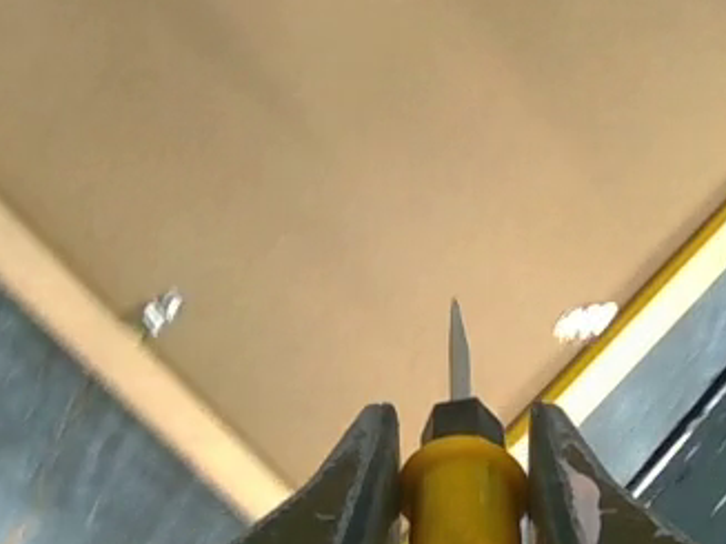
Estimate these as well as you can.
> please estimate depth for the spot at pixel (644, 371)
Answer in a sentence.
The depth of the spot at pixel (644, 371) is 38.2 centimetres.
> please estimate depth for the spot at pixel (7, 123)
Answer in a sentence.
The depth of the spot at pixel (7, 123) is 29.2 centimetres.
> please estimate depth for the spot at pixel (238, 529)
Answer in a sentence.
The depth of the spot at pixel (238, 529) is 33.4 centimetres.
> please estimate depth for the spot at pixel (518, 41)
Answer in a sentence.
The depth of the spot at pixel (518, 41) is 34.0 centimetres.
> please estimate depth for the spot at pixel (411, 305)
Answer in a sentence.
The depth of the spot at pixel (411, 305) is 33.7 centimetres.
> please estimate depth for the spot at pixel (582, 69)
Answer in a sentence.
The depth of the spot at pixel (582, 69) is 34.8 centimetres.
